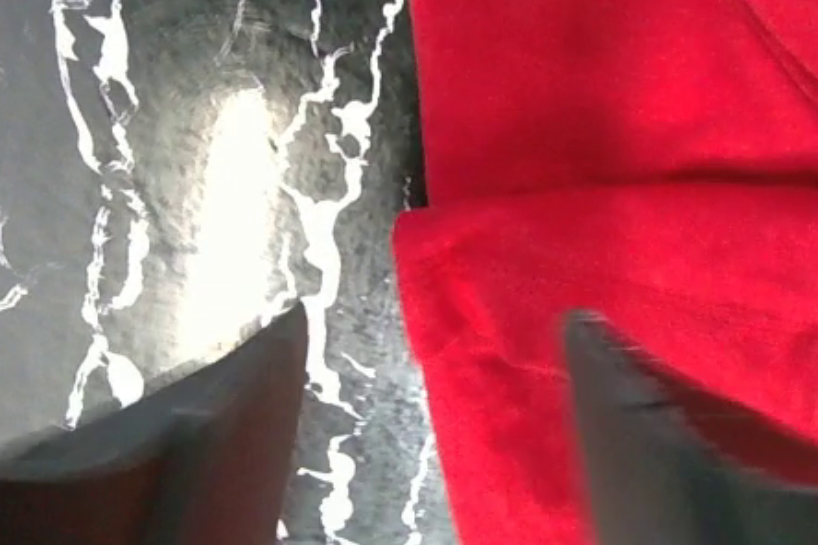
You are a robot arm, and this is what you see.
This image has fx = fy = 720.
Give me the side offset to the red cloth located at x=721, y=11, measured from the fingertips.
A. 7 cm left
B. 7 cm right
B
Estimate the distance between the camera and the red cloth.
A. 72 cm
B. 27 cm
C. 17 cm
D. 44 cm
C
